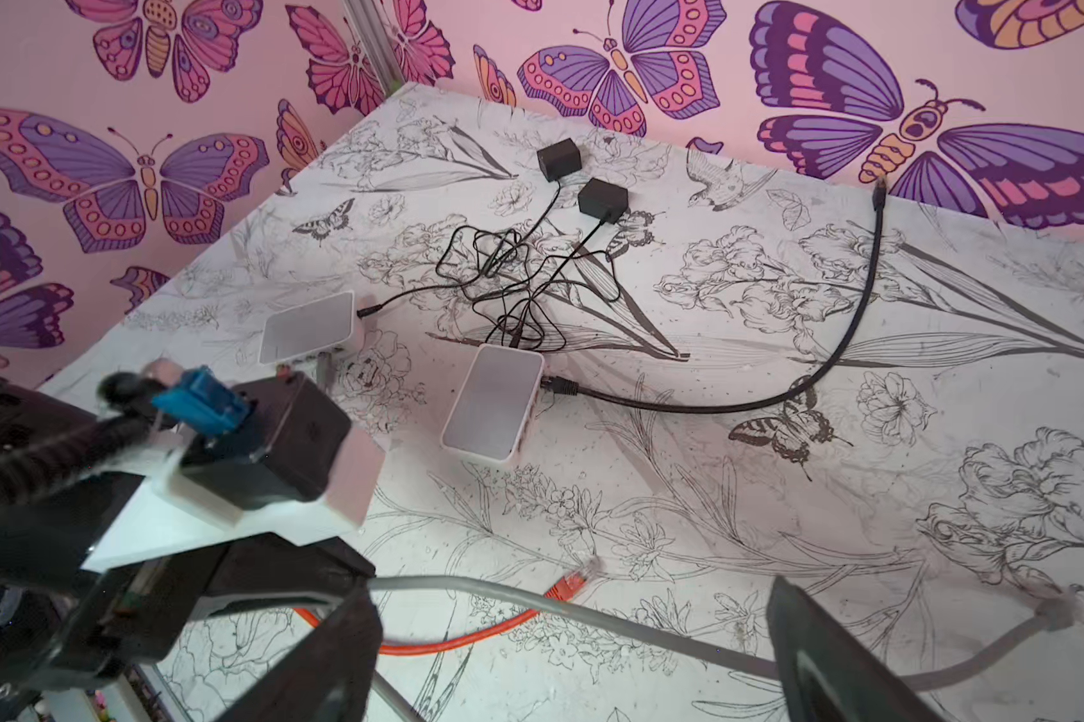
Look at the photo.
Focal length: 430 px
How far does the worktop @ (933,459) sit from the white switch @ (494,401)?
0.351 meters
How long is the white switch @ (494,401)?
0.103 meters
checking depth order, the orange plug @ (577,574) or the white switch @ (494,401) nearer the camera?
the orange plug
